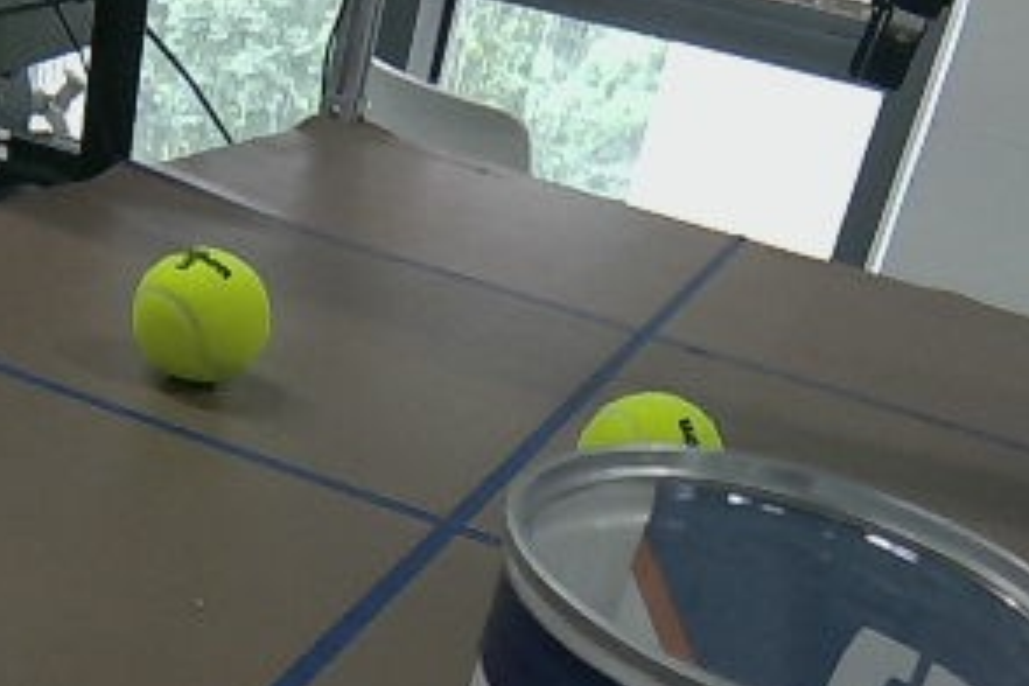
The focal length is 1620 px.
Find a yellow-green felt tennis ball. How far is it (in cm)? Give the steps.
Pixel: (204, 306)
Edge pixels: (134, 316), (271, 316)
Apparent size = 271 - 134 = 137 px
True size: about 6.7 cm
Distance from the camera = focal length * true size / apparent size = 1620 * 6.7 / 137 = 79.2 cm
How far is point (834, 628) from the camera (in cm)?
22.6
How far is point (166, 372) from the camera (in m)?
0.817
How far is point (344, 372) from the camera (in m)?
0.879
